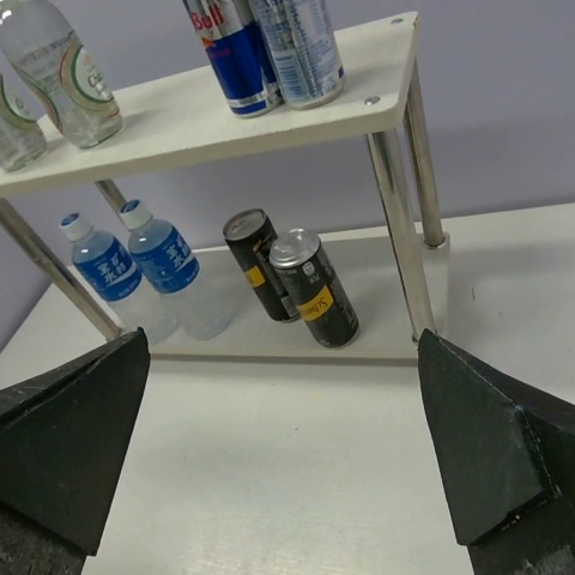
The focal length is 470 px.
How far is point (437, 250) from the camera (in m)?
0.62
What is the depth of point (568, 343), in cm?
53.8
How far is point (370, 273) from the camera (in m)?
0.63
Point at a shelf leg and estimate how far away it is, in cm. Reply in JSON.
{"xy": [1, 210], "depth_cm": 54.9}
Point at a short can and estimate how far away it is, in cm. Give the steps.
Pixel: (296, 26)
Endpoints: (272, 57), (333, 36)
Size in the image = √((333 - 272)² + (57 - 36)²) = 65 px
True size ≈ 4.7 cm
Depth = focal length × true size / size in the image = 470 × 4.7 / 65 = 34.0 cm
